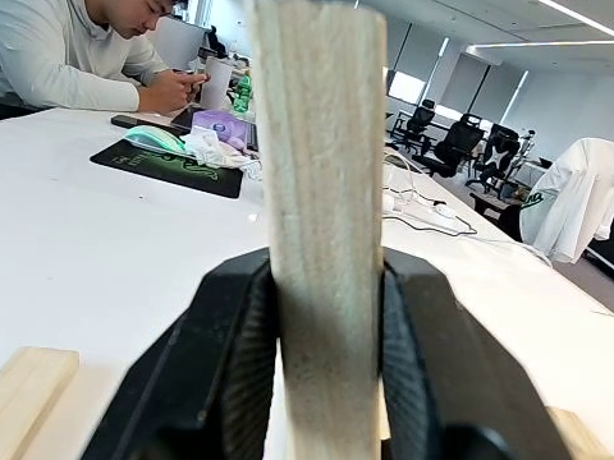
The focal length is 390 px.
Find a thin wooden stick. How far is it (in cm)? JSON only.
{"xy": [320, 51], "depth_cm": 6.9}
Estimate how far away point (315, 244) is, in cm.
7.7
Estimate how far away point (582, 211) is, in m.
1.90
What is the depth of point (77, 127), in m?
0.76
